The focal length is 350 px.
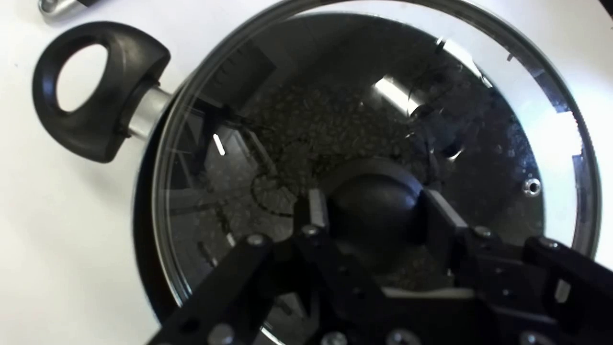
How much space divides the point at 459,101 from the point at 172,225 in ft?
0.616

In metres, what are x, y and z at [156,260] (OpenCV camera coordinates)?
(-0.090, 0.053, 0.211)

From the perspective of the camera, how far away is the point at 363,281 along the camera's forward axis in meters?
0.093

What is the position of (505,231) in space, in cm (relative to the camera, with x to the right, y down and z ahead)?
(11.6, 3.4, 20.4)

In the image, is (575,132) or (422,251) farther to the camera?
(575,132)

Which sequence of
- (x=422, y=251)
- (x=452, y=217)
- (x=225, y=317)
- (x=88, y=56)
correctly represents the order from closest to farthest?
(x=225, y=317)
(x=452, y=217)
(x=422, y=251)
(x=88, y=56)

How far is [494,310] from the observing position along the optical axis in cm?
8.2

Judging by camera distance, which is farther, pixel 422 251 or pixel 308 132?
pixel 308 132

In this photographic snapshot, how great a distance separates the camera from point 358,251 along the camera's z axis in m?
0.160

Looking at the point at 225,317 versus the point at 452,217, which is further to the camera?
the point at 452,217

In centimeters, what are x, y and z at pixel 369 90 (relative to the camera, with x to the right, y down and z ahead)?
(3.9, -5.0, 21.3)

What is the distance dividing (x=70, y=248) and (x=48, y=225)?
1.07 inches

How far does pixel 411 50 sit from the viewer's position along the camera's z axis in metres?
0.213

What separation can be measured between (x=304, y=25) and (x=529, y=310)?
191mm

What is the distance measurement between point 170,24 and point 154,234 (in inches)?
7.89

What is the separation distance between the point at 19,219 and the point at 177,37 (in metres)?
0.207

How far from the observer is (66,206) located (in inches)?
11.88

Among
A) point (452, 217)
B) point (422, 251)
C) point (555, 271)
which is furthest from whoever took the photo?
point (422, 251)

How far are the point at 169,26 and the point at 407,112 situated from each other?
230 mm

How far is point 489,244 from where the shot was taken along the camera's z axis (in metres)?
0.120

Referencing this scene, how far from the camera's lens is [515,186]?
20.6cm

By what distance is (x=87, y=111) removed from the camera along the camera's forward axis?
0.229 m

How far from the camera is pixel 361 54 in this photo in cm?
21.5
